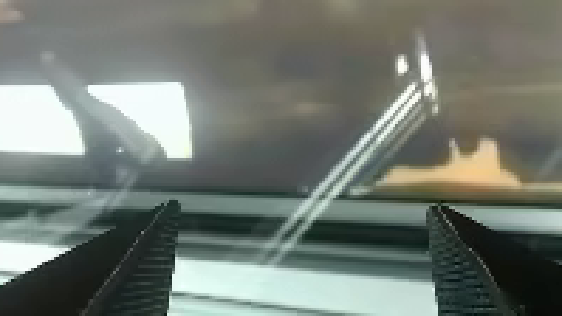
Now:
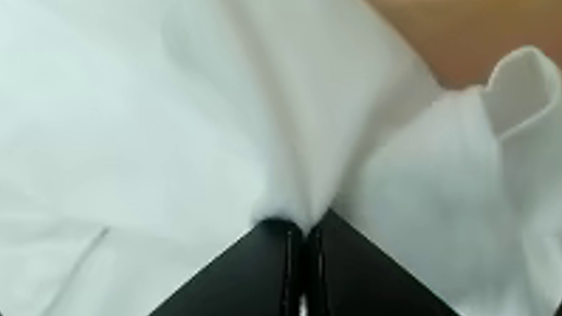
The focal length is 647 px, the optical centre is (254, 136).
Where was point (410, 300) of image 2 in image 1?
on the gripper
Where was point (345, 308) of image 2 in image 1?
on the gripper
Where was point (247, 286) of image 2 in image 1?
on the gripper
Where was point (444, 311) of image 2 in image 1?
on the gripper
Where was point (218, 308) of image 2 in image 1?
on the gripper
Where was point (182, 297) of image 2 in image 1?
on the gripper
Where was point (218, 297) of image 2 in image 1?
on the gripper
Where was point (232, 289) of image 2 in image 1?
on the gripper
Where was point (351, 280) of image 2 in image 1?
on the gripper
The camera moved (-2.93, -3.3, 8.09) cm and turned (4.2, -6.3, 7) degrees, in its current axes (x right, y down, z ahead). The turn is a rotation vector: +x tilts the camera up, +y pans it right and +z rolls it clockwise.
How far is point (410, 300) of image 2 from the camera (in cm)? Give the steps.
In image 1: it moves with the camera, so can't triangulate
Depth ≈ 11.5 cm
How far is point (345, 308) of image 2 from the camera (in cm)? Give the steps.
In image 1: it moves with the camera, so can't triangulate
Depth ≈ 11.4 cm
